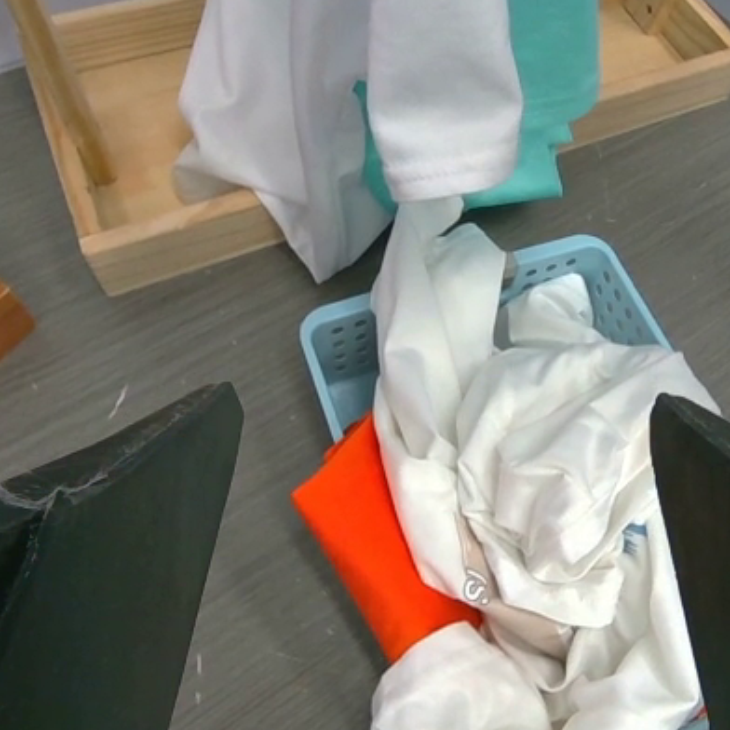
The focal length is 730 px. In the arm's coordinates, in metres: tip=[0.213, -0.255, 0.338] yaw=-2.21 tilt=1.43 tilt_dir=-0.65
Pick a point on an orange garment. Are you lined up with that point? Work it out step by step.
Orange garment: pixel (345, 503)
Spot straight below the gripper: (394, 606)
Offset right in the image ≈ -0.027 m
Offset up in the image ≈ 0.045 m
Image right, in the arm's axes = (cos(yaw), sin(yaw)) = (cos(-2.21), sin(-2.21)) = (-0.597, -0.803)
Image up, in the arm's axes = (-sin(yaw), cos(yaw)) = (0.803, -0.597)
Move = offset right · image right + offset up · image up = -0.027 · (-0.597, -0.803) + 0.045 · (0.803, -0.597) = (0.052, -0.005) m
Target = tip + move = (0.213, -0.255) + (0.052, -0.005) = (0.265, -0.260) m
Length of the move = √(0.052² + (-0.005)²) = 0.052 m
Lined up (within 0.02 m)? 0.052 ≥ 0.02, so no
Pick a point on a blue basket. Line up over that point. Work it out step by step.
Blue basket: pixel (339, 328)
Spot straight below the gripper: (394, 606)
Offset right in the image ≈ -0.041 m
Offset up in the image ≈ 0.162 m
Image right, in the arm's axes = (cos(yaw), sin(yaw)) = (cos(-2.21), sin(-2.21)) = (-0.597, -0.803)
Image up, in the arm's axes = (-sin(yaw), cos(yaw)) = (0.803, -0.597)
Move = offset right · image right + offset up · image up = -0.041 · (-0.597, -0.803) + 0.162 · (0.803, -0.597) = (0.155, -0.064) m
Target = tip + move = (0.213, -0.255) + (0.155, -0.064) = (0.368, -0.319) m
Length of the move = √(0.155² + (-0.064)²) = 0.168 m
Lined up before moving (within 0.02 m)? 0.168 ≥ 0.02, so no
